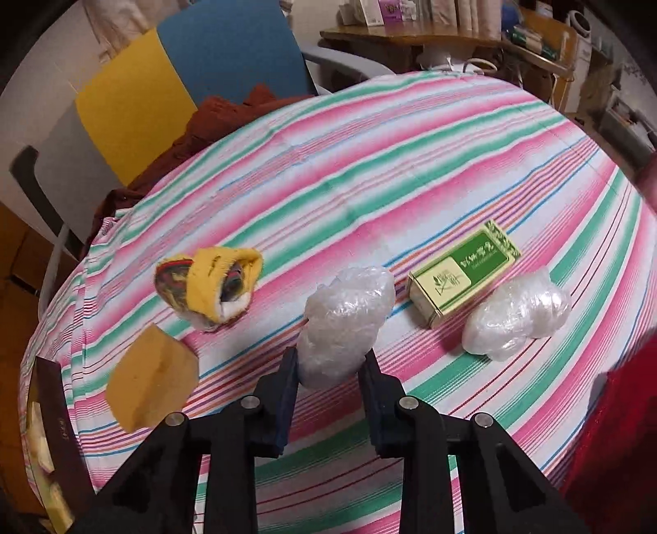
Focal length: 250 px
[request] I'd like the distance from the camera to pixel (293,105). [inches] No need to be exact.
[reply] 11
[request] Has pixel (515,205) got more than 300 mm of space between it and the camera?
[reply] no
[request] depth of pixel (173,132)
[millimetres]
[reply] 589
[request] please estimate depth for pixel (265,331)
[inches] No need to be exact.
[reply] 7
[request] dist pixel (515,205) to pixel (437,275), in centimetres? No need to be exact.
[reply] 12
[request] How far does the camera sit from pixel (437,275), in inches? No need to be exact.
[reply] 5
